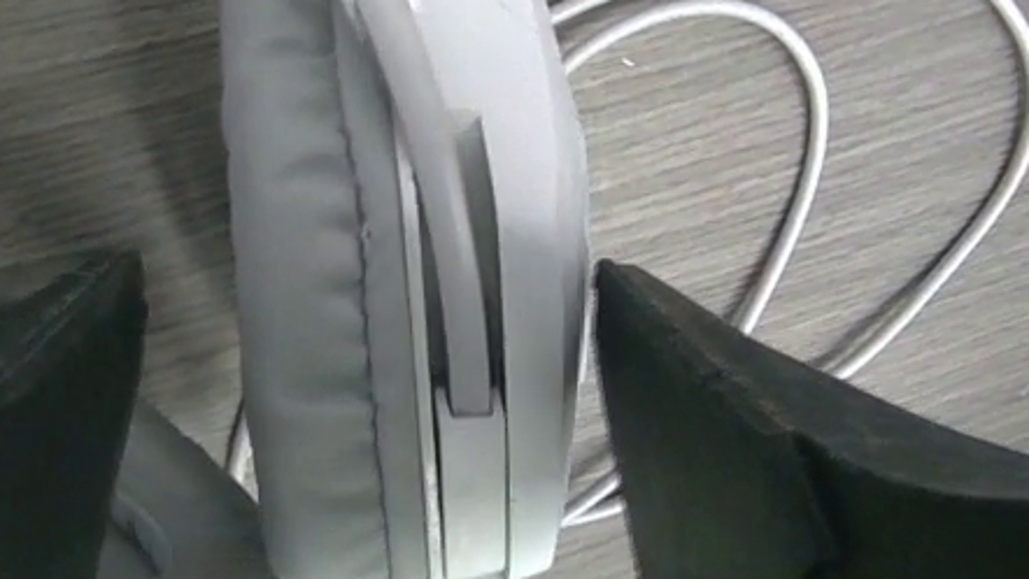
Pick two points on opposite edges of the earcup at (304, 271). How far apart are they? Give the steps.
Actual size ~ 2.1 cm
Edge pixels: (238, 277), (403, 263)
Apparent size = sqrt((403 - 238)**2 + (277 - 263)**2) = 166 px
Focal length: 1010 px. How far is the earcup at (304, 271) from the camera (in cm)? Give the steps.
Distance from the camera = focal length * actual size / apparent size = 1010 * 2.1 / 166 = 12.8 cm
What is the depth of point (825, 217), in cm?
25.2
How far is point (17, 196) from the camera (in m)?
0.202
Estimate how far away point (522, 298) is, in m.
0.128
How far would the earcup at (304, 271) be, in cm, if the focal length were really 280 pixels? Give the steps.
Distance from the camera = focal length * actual size / apparent size = 280 * 2.1 / 166 = 3.5 cm
